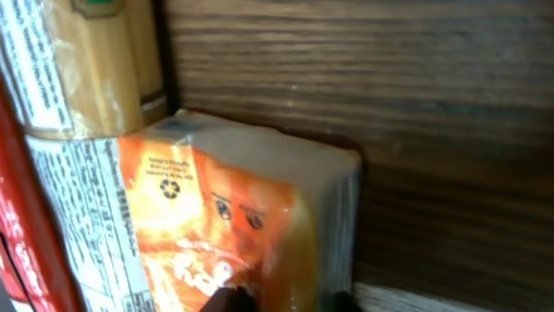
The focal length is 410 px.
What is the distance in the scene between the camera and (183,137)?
91 mm

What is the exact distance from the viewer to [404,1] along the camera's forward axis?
0.072 m

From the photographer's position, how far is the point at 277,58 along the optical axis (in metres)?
0.091

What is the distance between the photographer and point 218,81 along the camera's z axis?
10.2 cm

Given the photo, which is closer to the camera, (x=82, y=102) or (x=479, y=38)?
(x=479, y=38)

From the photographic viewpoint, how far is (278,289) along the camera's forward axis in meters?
0.082

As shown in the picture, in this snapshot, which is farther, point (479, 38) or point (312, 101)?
point (312, 101)

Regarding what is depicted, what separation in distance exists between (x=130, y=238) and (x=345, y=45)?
2.92 inches

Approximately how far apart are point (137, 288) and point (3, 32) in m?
0.072

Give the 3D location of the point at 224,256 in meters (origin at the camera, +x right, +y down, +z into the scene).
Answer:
(-0.011, 0.022, 0.089)

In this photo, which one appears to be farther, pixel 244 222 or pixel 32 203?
pixel 32 203

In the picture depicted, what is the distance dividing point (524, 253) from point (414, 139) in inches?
1.19

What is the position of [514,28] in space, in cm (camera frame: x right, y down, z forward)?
(3.8, -2.0, 6.4)

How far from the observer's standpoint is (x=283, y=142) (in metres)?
0.092

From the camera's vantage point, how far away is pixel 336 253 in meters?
0.087

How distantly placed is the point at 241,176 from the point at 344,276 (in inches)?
1.44

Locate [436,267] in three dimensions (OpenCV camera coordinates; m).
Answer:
(0.035, 0.025, 0.088)

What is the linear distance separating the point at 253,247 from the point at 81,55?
55 mm

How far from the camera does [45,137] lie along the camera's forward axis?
0.098 meters

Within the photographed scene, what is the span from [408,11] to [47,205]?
10.1cm

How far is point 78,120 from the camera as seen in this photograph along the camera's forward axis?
9.4cm
